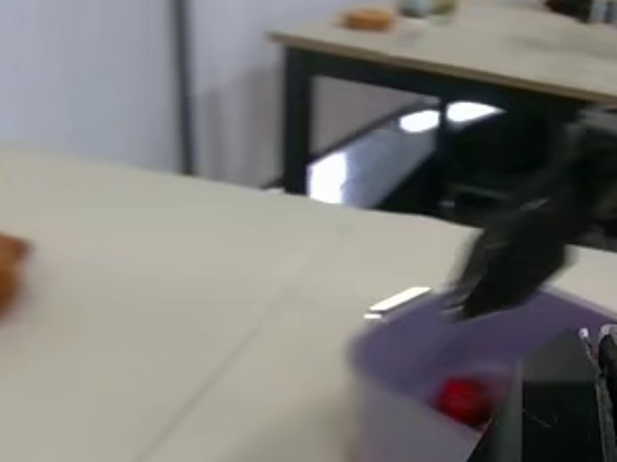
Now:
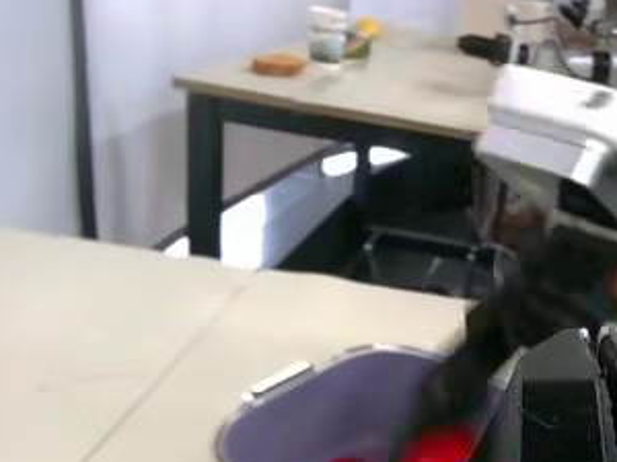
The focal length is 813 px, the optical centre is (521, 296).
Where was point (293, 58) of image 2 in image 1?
[381, 13]
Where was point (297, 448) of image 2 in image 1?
[417, 364]
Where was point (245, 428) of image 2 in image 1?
[373, 341]
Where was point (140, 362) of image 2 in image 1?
[259, 289]
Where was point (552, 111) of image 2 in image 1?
moved
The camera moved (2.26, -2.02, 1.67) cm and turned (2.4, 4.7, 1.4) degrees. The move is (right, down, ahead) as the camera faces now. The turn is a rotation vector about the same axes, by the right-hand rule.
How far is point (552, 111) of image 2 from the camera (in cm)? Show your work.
Same point in image 1: it moved, so can't triangulate
Depth by eye ≈ 25.6 cm
